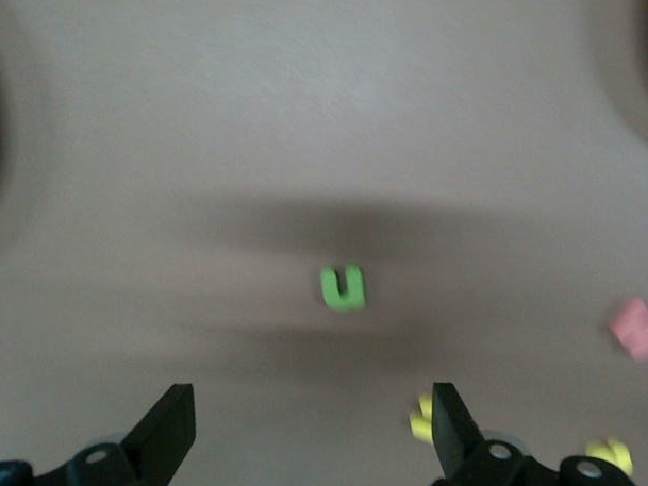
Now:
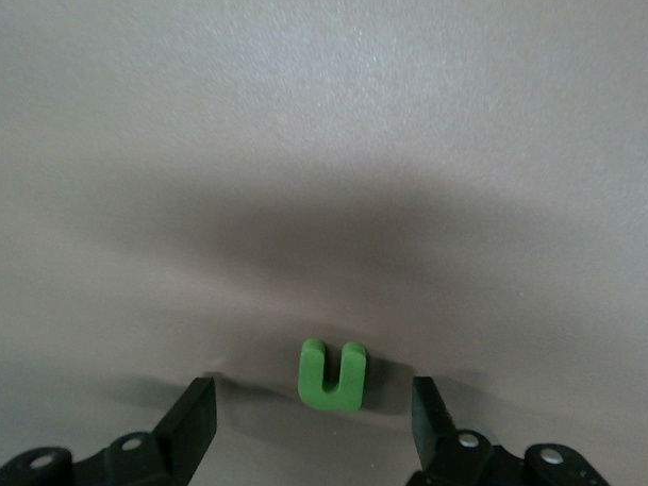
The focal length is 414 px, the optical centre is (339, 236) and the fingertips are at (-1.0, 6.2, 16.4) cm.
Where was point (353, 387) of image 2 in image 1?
[358, 293]
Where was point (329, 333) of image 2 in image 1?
[336, 262]
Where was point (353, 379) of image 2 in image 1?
[357, 288]
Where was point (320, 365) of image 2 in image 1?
[335, 282]
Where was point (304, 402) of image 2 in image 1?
[329, 304]
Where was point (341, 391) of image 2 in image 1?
[351, 298]
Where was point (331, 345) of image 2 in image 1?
[339, 269]
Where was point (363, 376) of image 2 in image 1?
[362, 284]
